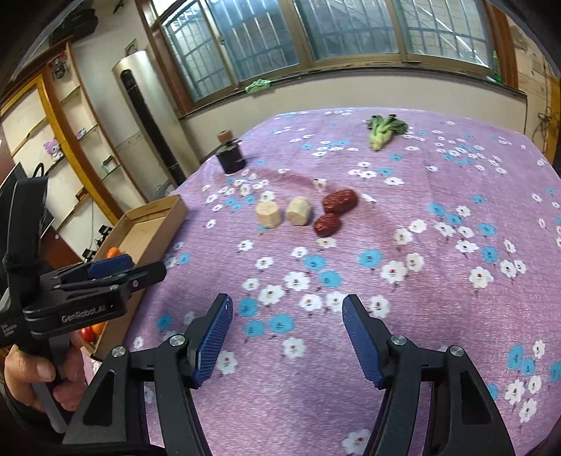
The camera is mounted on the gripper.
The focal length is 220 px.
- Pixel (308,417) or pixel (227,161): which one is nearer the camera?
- Pixel (308,417).
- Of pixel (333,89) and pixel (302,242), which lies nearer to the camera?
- Pixel (302,242).
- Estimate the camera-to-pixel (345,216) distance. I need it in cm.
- 25.3cm.
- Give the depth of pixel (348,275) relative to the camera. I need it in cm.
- 19.9cm.
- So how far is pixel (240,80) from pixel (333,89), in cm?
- 84.7cm.
